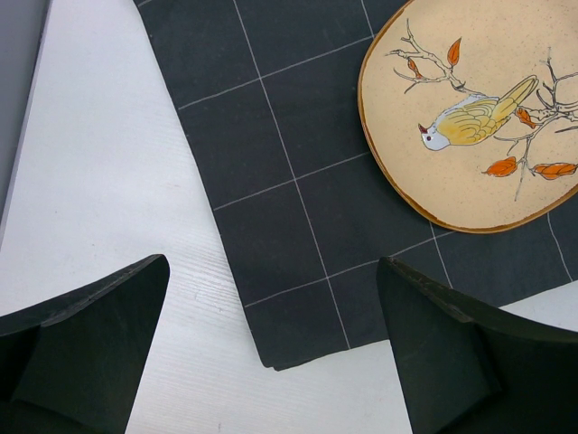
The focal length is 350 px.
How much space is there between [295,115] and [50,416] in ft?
0.849

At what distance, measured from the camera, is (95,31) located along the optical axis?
0.290 meters

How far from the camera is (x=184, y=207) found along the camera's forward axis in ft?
0.986

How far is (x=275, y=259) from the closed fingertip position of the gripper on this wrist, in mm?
152

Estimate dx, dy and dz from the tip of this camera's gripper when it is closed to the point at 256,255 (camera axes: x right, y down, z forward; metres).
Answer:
(-0.018, 0.010, 0.151)

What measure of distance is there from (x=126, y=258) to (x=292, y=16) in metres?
0.245

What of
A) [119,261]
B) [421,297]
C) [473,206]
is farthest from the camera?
[119,261]

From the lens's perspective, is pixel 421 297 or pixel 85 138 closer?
pixel 421 297

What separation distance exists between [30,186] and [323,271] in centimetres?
26.4

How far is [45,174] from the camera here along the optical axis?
30.0 centimetres

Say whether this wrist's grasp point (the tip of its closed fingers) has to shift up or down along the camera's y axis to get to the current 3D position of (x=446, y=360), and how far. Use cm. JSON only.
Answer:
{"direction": "down", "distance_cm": 1.7}

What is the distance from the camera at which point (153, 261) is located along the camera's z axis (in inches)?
5.31

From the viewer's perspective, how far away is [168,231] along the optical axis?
0.302 metres

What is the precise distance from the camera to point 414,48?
0.908 feet

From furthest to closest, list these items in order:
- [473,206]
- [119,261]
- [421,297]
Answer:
[119,261] > [473,206] > [421,297]

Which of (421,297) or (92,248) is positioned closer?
(421,297)

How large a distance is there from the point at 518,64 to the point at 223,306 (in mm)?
314

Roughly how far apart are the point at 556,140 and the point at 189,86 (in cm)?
30.3

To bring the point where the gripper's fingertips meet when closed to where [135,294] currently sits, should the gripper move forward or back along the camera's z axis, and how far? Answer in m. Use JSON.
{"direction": "back", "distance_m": 0.032}

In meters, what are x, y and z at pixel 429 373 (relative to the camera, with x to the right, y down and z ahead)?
(0.040, 0.042, 0.096)

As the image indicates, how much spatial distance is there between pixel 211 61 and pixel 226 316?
21.6 centimetres

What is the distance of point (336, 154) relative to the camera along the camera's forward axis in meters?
0.293

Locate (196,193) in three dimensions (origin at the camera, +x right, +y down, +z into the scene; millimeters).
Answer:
(-75, -25, 299)

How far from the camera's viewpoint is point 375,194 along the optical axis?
295mm

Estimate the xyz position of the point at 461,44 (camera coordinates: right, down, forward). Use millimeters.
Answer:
(141, -142, 278)

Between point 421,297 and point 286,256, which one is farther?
point 286,256

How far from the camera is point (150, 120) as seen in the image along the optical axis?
29.5 cm
